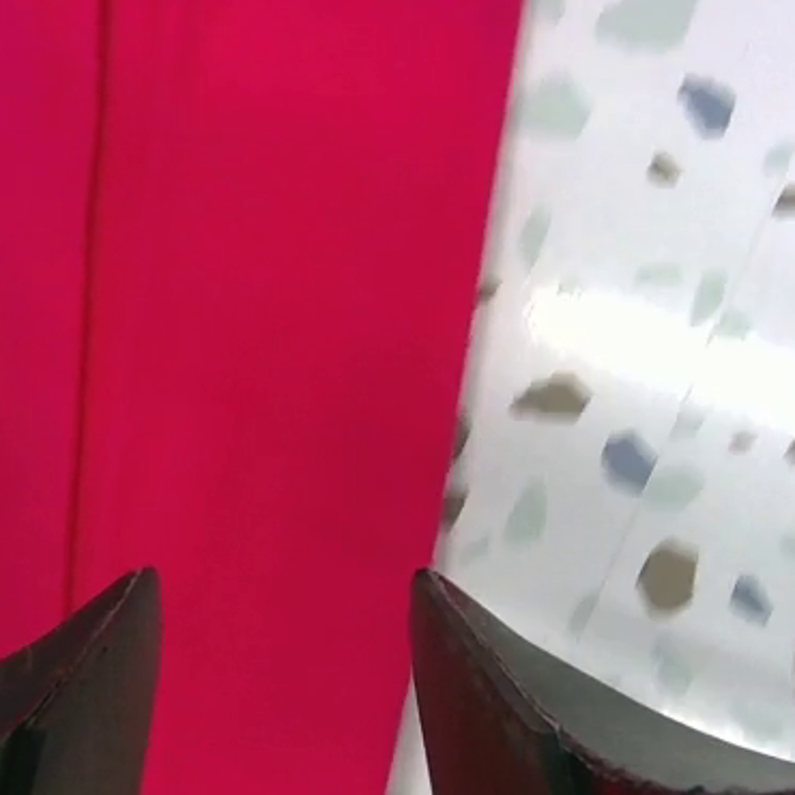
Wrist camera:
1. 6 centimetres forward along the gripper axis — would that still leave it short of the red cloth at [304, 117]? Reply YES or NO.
YES
